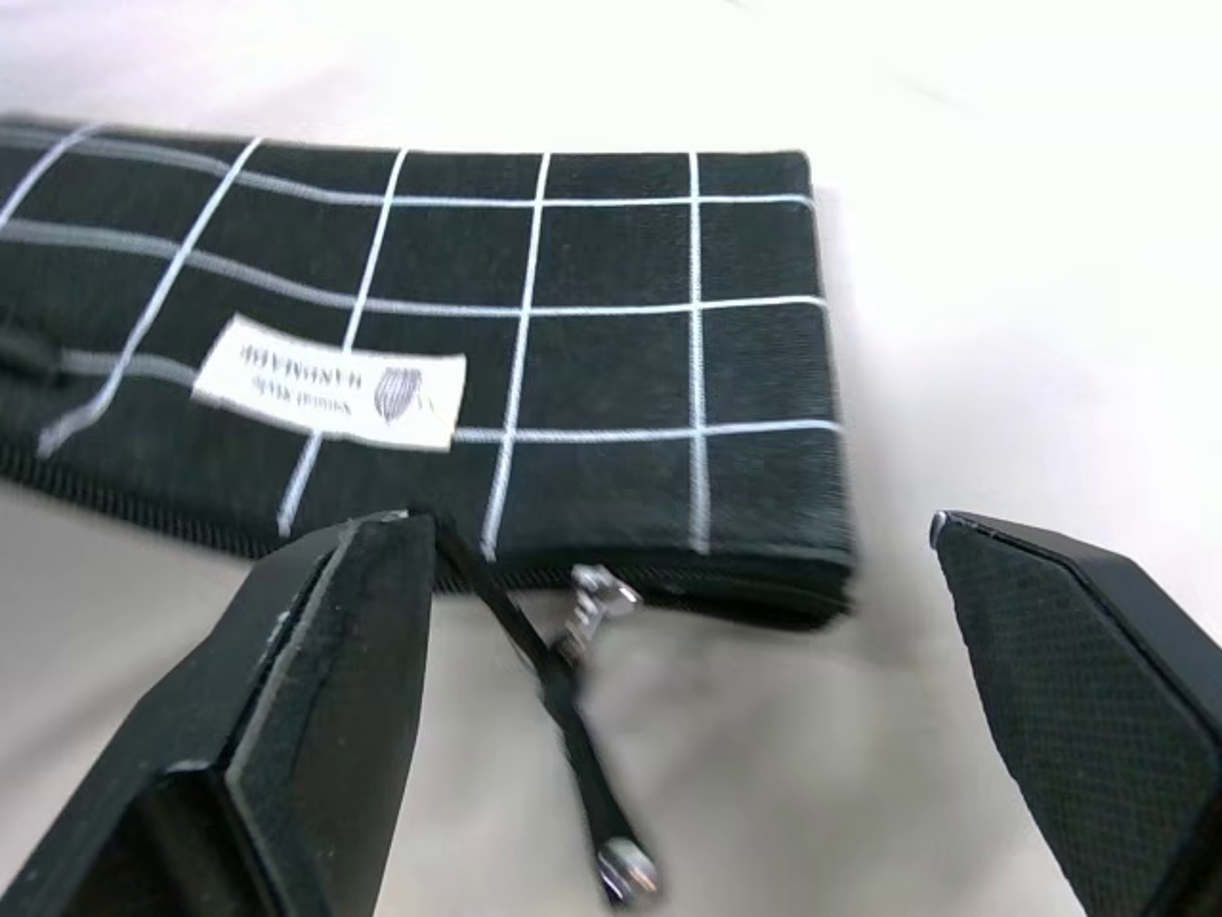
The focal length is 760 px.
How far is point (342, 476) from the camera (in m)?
0.140
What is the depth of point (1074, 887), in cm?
7.3
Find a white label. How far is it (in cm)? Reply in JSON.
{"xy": [384, 400], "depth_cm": 15.0}
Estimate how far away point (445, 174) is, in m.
0.187
